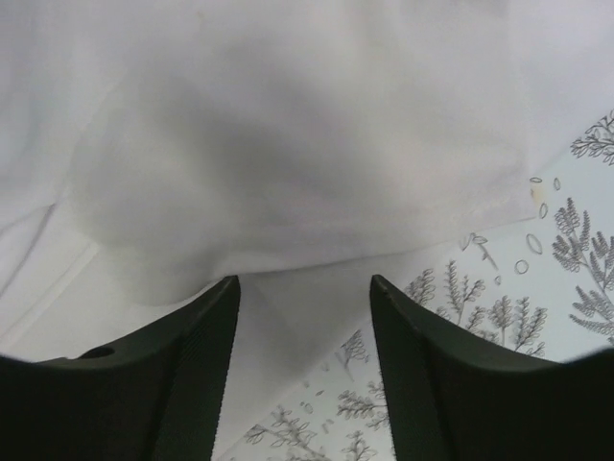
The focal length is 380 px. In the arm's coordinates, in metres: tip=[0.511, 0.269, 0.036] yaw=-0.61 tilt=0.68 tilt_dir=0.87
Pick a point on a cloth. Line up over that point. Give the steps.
Cloth: at (271, 139)
Spot straight below the gripper: (302, 274)
Offset right in the image ≈ -0.012 m
Offset up in the image ≈ 0.055 m
Image right, in the arm's axes = (cos(yaw), sin(yaw)) = (cos(-0.61), sin(-0.61)) = (0.820, -0.573)
Image up, in the arm's axes = (-sin(yaw), cos(yaw)) = (0.573, 0.820)
Move = offset right * image right + offset up * image up = -0.012 * (0.820, -0.573) + 0.055 * (0.573, 0.820) = (0.022, 0.052) m
Target = tip + move = (0.511, 0.269) + (0.022, 0.052) = (0.533, 0.321) m
Distance to move = sqrt(0.022^2 + 0.052^2) = 0.056 m
Lined up already (within 0.02 m)? 0.056 >= 0.02, so no
